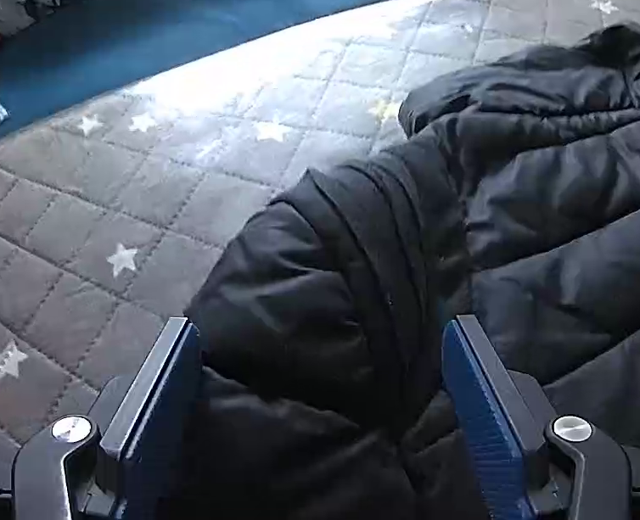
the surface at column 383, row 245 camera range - 22.1 cm.
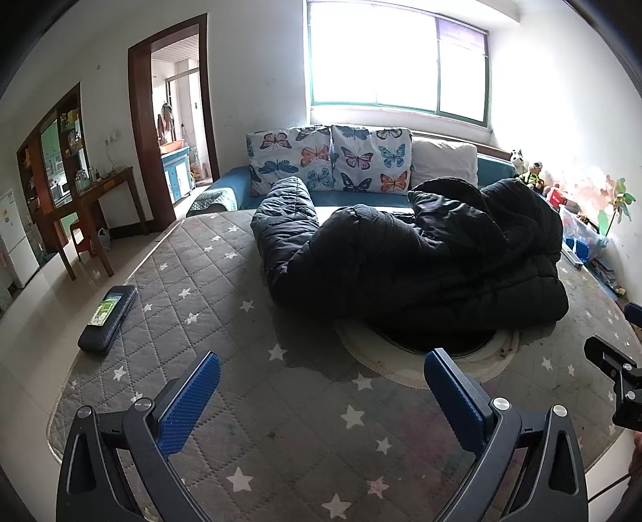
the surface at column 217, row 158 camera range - 208.4 cm.
